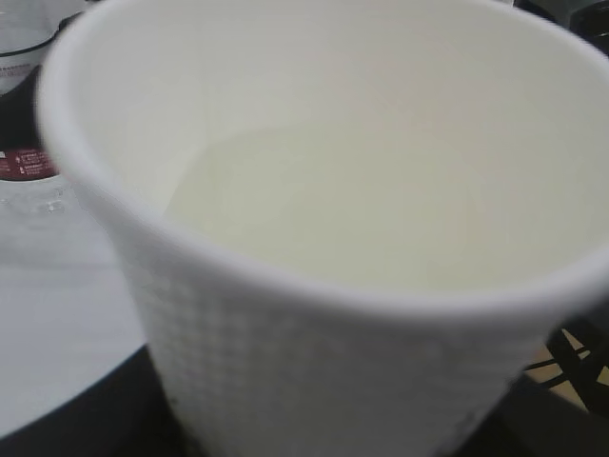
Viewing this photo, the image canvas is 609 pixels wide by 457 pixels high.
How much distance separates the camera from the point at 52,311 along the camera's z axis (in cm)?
33.5

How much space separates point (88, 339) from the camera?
0.323m

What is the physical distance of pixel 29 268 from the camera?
0.361m

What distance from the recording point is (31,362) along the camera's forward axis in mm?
300

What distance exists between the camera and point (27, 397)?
11.19 inches

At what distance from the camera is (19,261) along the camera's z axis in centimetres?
36.5

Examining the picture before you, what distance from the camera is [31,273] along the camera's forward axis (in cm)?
35.8

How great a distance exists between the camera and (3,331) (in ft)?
1.020
